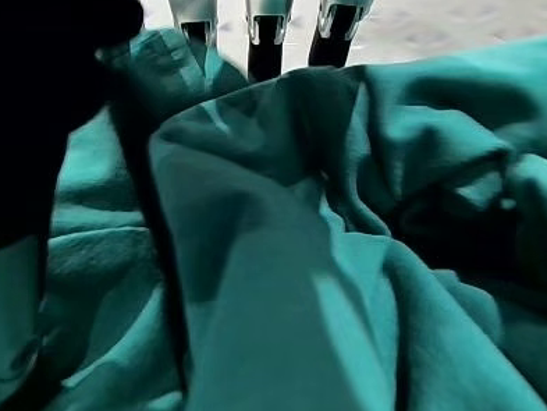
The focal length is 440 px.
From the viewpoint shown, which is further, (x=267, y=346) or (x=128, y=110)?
(x=128, y=110)

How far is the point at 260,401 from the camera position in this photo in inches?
2.77

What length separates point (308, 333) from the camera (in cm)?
7.9

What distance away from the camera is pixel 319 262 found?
90mm

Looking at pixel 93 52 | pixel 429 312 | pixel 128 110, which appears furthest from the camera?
pixel 128 110

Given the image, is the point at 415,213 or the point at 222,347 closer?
the point at 222,347

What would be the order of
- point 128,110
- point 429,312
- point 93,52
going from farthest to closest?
point 128,110, point 429,312, point 93,52

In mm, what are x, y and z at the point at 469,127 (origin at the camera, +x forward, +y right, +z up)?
(116, 49, 20)

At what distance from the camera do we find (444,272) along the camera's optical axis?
0.109 meters

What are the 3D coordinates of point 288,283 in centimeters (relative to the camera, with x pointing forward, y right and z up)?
(8.5, 0.3, -1.5)

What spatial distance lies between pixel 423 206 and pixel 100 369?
0.087 meters

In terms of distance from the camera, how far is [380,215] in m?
0.118

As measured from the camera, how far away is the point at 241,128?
0.377 ft

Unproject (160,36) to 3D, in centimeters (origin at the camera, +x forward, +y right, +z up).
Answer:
(13.2, -3.5, 5.3)

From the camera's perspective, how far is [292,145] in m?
0.119

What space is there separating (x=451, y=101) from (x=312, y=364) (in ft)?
0.270

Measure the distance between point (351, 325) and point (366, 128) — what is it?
56 millimetres

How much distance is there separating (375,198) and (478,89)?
39 millimetres

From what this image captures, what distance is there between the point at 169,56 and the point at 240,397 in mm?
100

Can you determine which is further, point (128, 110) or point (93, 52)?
point (128, 110)

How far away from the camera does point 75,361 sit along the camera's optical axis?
0.098 metres

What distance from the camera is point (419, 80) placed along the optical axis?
0.122 meters
